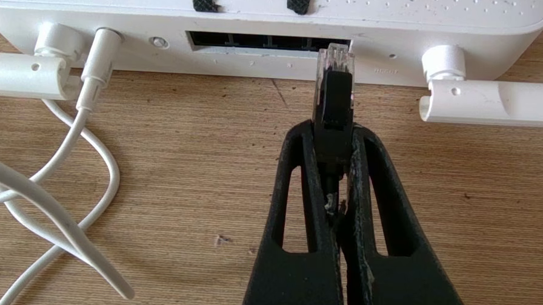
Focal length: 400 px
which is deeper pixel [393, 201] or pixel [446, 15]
pixel [446, 15]

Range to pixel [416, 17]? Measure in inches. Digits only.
5.1

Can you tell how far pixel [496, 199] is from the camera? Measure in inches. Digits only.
5.4

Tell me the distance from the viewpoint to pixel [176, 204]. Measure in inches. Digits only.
5.8

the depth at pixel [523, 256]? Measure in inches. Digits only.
5.1

